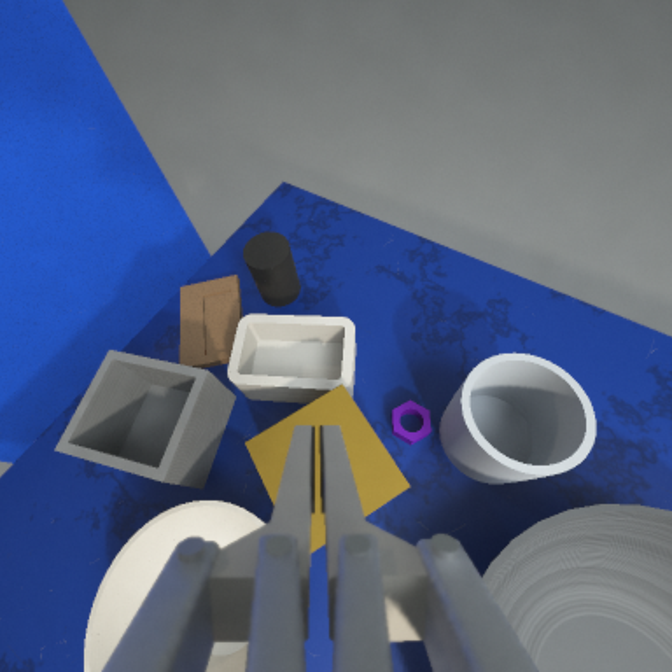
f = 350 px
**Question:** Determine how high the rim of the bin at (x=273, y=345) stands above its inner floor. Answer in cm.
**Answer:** 3.1 cm.

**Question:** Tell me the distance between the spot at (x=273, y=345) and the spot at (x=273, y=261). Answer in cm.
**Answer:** 7.0 cm.

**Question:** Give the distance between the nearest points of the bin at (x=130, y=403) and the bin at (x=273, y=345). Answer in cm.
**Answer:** 0.7 cm.

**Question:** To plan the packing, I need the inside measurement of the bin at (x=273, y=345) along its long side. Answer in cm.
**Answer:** 7.6 cm.

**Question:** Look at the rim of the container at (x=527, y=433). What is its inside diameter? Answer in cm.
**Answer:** 5.7 cm.

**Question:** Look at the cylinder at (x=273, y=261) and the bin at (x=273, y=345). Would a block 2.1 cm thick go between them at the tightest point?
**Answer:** Yes.

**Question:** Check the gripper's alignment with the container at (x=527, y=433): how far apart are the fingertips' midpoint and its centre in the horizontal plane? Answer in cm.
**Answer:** 10.8 cm.

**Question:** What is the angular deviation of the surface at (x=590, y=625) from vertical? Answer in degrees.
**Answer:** 90°.

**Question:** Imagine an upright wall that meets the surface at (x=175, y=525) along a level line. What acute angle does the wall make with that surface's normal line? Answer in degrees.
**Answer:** 61°.

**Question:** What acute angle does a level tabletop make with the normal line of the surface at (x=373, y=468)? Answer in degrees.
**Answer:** 90°.

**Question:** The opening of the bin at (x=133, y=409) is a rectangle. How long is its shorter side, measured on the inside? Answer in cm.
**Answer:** 5.9 cm.

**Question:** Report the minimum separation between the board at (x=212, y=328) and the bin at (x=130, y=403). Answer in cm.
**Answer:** 1.1 cm.

